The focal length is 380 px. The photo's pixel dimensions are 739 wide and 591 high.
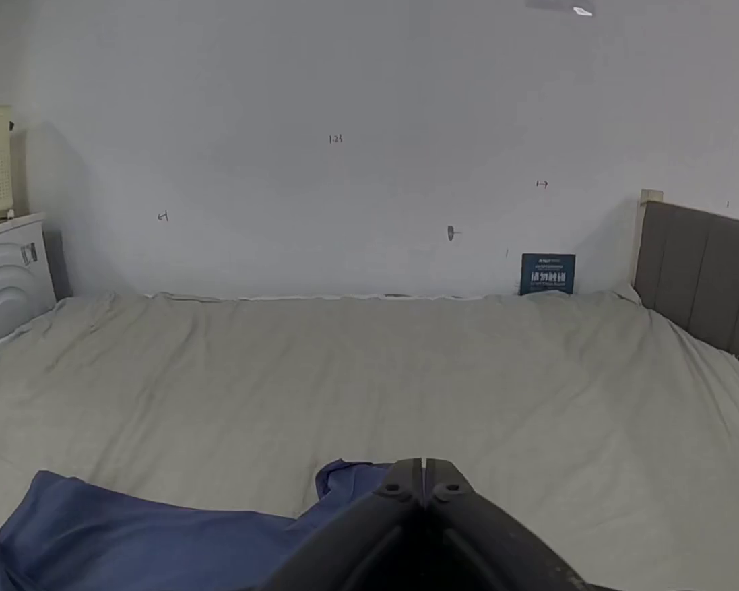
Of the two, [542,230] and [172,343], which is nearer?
[172,343]

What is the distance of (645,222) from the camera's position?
2.962 feet

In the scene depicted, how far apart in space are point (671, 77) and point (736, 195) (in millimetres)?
498

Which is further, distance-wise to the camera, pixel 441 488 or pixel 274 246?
pixel 274 246

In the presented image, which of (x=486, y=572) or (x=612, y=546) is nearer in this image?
(x=486, y=572)

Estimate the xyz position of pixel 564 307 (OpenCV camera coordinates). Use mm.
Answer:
(528, 33, 945)

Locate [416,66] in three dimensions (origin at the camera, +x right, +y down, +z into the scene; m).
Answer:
(0.115, -0.659, 0.969)

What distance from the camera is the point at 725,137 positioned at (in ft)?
2.77

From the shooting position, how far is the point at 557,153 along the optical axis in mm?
985

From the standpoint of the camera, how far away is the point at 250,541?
1.166 feet

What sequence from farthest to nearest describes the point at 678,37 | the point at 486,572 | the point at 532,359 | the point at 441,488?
the point at 678,37
the point at 532,359
the point at 441,488
the point at 486,572

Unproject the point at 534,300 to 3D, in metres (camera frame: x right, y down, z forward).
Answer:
(0.470, 0.013, 1.021)

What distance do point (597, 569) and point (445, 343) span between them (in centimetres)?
54.7

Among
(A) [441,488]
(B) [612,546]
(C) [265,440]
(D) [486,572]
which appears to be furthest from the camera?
(C) [265,440]

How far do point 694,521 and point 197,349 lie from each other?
3.037ft

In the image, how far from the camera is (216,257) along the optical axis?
4.041 ft

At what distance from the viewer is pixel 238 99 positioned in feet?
3.48

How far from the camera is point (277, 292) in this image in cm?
123.5

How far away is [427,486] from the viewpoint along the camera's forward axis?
9.4 centimetres

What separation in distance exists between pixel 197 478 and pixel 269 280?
84.1 cm

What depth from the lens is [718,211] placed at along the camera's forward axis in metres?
0.93

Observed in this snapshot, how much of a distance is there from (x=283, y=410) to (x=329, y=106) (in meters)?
0.86

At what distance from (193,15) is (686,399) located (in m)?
1.66
